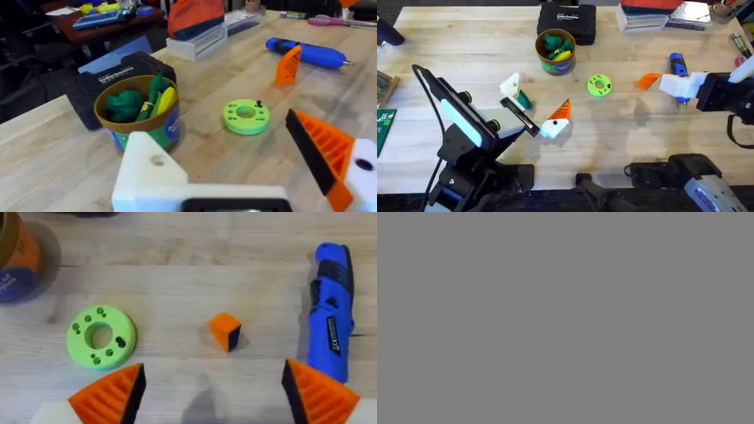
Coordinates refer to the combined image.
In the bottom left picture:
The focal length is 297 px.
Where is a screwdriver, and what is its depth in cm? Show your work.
Pixel: (332, 308)
Edge pixels: (311, 311), (352, 314)
Size in the image = sqrt((352 - 311)**2 + (314 - 311)**2) = 41 px
Actual size ~ 5.0 cm
Distance from the camera = focal length * actual size / size in the image = 297 * 5.0 / 41 = 36.2 cm
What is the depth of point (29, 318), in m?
0.42
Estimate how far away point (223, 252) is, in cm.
43.2
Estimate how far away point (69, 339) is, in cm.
39.2
